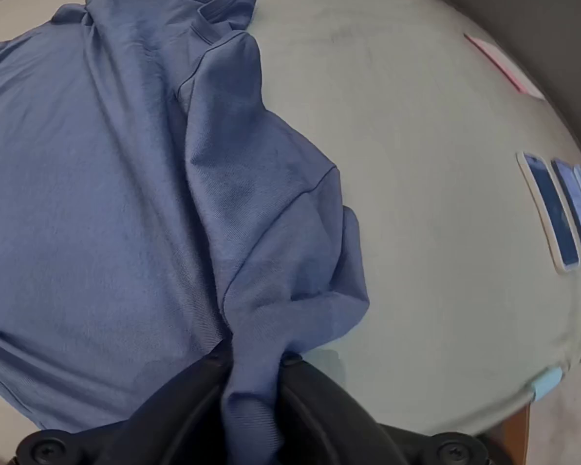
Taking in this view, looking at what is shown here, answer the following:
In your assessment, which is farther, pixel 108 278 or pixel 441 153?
pixel 441 153

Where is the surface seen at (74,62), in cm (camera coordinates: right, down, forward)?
(-23.5, -19.3, 20.3)

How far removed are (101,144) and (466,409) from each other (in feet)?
1.117

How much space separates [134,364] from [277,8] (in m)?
0.453

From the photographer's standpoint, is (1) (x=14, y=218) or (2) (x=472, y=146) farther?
(2) (x=472, y=146)

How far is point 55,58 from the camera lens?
0.203 metres

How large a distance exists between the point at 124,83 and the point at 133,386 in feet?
0.736

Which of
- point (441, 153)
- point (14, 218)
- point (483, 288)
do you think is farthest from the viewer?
point (441, 153)

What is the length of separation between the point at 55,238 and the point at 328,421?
0.190m

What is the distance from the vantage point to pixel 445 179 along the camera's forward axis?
0.227 m

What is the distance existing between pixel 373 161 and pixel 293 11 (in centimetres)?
28.9

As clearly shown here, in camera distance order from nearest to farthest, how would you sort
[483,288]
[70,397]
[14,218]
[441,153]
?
[70,397], [14,218], [483,288], [441,153]

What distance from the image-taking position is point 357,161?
212 millimetres

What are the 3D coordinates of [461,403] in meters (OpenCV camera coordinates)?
(0.127, 0.122, 0.152)

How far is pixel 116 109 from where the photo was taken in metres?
0.178

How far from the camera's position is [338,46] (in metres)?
0.290

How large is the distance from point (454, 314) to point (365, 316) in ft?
0.243

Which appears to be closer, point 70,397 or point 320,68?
point 70,397

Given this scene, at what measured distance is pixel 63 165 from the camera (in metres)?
0.160

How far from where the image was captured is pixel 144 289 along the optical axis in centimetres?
14.1

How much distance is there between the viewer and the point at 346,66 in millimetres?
270

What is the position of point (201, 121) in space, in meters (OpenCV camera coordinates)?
(-0.047, -0.061, 0.138)

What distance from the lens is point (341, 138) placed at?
219 mm
